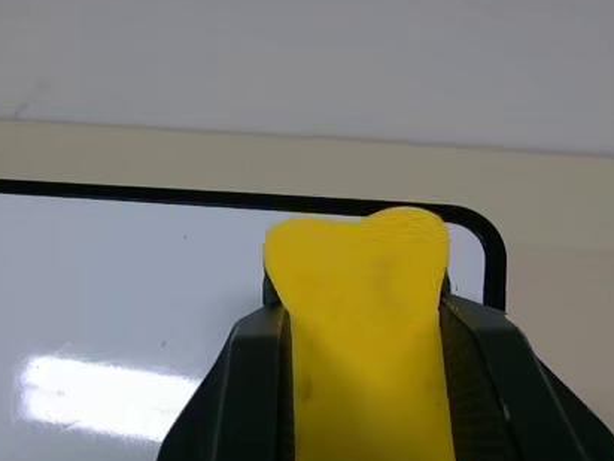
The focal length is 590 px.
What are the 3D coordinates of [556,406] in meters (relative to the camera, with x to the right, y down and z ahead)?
(0.029, 0.020, 0.067)

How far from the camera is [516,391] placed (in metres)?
0.07

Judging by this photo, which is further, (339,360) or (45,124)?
(45,124)

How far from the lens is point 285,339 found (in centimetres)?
8.7

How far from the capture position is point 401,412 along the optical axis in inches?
3.50

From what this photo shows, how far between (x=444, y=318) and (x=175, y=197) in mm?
79

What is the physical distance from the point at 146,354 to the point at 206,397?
0.05m

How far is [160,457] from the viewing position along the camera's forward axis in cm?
6.5

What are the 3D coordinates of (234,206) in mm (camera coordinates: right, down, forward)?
(-18, -6, 145)

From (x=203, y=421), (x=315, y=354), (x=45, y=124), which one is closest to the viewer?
(x=203, y=421)

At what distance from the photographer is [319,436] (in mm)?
88

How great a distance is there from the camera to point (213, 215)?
0.468 ft

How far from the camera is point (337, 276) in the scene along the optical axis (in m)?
0.10

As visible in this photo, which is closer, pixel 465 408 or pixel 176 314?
pixel 465 408

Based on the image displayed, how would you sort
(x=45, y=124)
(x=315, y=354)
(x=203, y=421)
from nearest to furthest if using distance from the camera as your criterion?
(x=203, y=421)
(x=315, y=354)
(x=45, y=124)

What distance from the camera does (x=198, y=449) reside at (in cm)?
6.5

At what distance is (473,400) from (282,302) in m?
0.04

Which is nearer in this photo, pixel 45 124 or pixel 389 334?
pixel 389 334

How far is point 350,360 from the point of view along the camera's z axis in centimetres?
9.2

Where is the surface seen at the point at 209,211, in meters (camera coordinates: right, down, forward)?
(-0.024, -0.005, 0.143)

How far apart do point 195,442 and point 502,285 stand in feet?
0.30
